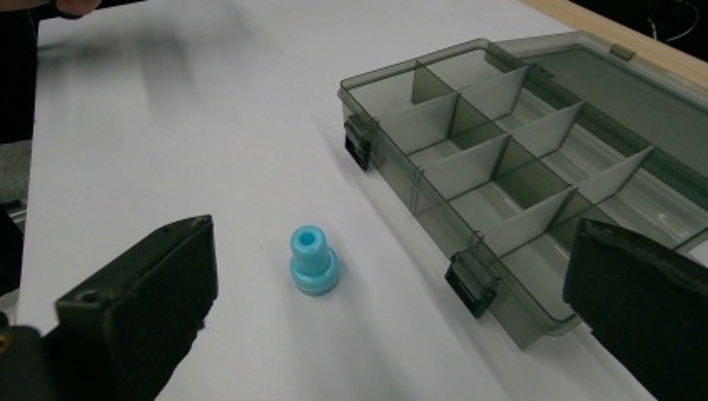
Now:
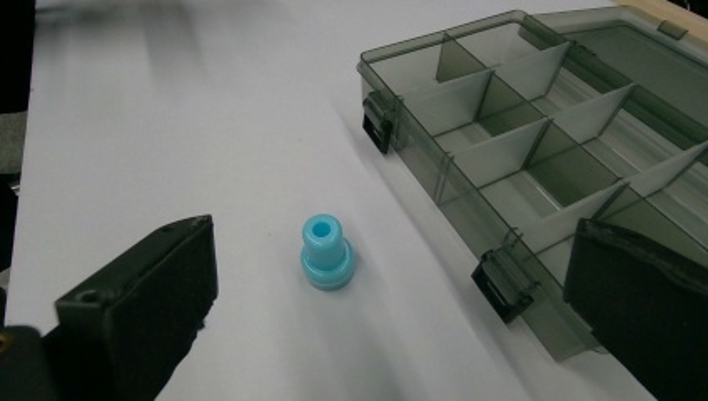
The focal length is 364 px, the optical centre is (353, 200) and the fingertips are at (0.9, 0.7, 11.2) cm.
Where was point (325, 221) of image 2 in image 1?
[310, 231]
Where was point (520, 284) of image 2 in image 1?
[483, 280]
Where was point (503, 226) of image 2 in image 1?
[468, 231]
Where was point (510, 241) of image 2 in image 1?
[474, 243]
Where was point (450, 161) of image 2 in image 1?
[420, 175]
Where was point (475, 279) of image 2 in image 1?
[447, 280]
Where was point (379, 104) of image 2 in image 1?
[358, 126]
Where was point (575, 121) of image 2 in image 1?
[532, 136]
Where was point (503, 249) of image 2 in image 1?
[469, 251]
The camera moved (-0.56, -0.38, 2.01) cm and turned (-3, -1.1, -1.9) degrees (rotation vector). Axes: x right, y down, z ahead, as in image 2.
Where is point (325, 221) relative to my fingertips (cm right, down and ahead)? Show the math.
In image 1: (310, 231)
Lens distortion: small
With the camera's turn undone = (310, 231) rotated by (3, 1.1, 1.9) degrees = (317, 211)
Parallax in y = 211 − 221 = -10 px
Pixels from centre = 211 − 200 = 11 px
Depth = (focal length × move down − pixels from centre × move ahead) / parallax = (364 × (-0.38) − 11 × 2.01) / (-10) = (-138.32 − 22.11) / (-10) = -160.43 / (-10) = 16.0 cm
Right of the camera = (x − centre x) × depth / focal length = (325 − 353) × 16.0 / 364 = -1.2 cm
Down from the camera = (y − centre y) × depth / focal length = (221 − 200) × 16.0 / 364 = 0.9 cm
From the fingertips = (right, down, depth) − fingertips = (-1.2, 0.9, 16.0) − (0.9, 0.7, 11.2) = (-2.1, 0.2, 4.8) cm
Would the fingertips close on that exact spot? no
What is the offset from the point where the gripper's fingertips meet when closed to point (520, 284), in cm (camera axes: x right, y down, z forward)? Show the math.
In image 1: (483, 280)
Lens distortion: small
With the camera's turn undone = (483, 280) rotated by (3, 1.1, 1.9) degrees = (487, 265)
Parallax in x = 487 − 520 = -33 px
Pixels from centre = 487 − 353 = 134 px
Depth = (focal length × move right − pixels from centre × move ahead) / parallax = (364 × (-0.56) − 134 × 2.01) / (-33) = (-203.84 − 269.34) / (-33) = -473.18 / (-33) = 14.3 cm
Right of the camera = (x − centre x) × depth / focal length = (520 − 353) × 14.3 / 364 = 6.6 cm
Down from the camera = (y − centre y) × depth / focal length = (284 − 200) × 14.3 / 364 = 3.3 cm
From the fingertips = (right, down, depth) − fingertips = (6.6, 3.3, 14.3) − (0.9, 0.7, 11.2) = (5.7, 2.6, 3.1) cm
Would the fingertips close on that exact spot? no
